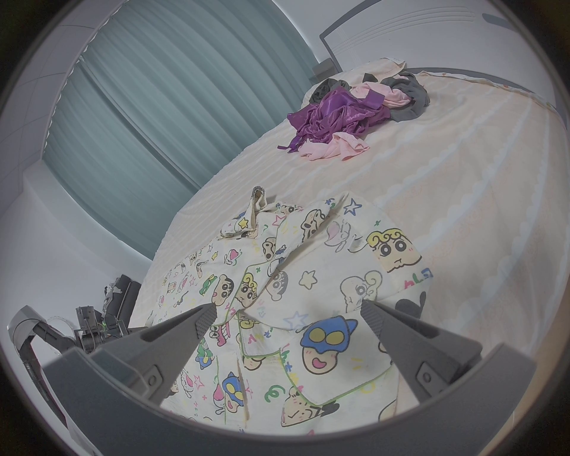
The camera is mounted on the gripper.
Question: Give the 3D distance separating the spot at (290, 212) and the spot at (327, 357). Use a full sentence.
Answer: The spot at (327, 357) lies at a distance from the spot at (290, 212) of about 19.9 centimeters.

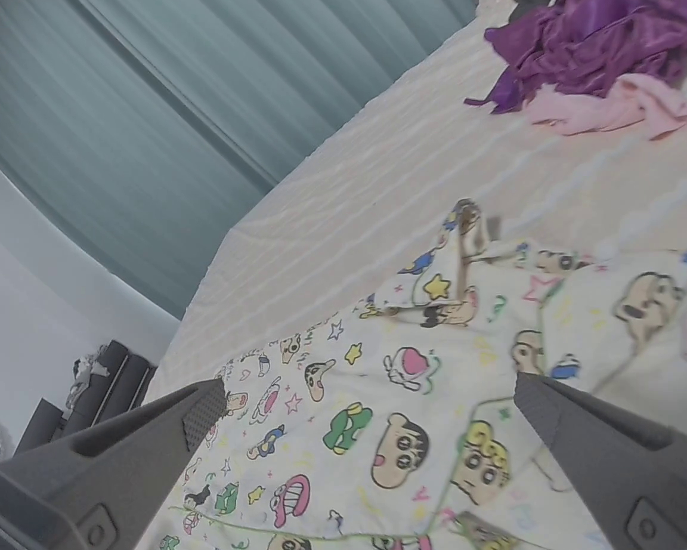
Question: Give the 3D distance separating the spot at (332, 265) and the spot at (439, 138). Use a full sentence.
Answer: The spot at (439, 138) lies at a distance from the spot at (332, 265) of about 27.1 centimeters.

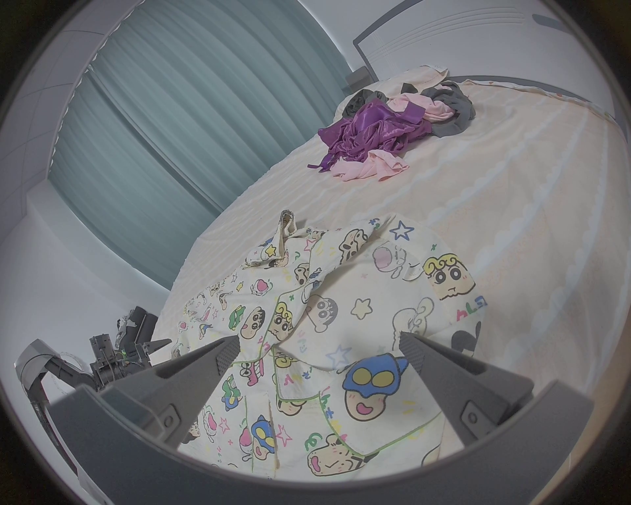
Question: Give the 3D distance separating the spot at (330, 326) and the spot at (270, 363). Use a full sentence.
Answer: The spot at (270, 363) lies at a distance from the spot at (330, 326) of about 8.7 centimeters.

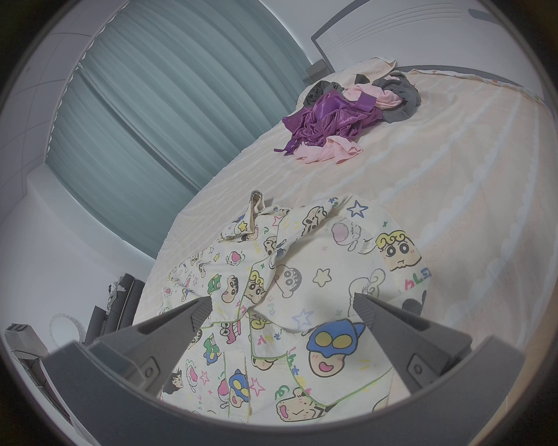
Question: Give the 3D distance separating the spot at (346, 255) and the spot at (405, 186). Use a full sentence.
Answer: The spot at (405, 186) lies at a distance from the spot at (346, 255) of about 12.6 centimeters.

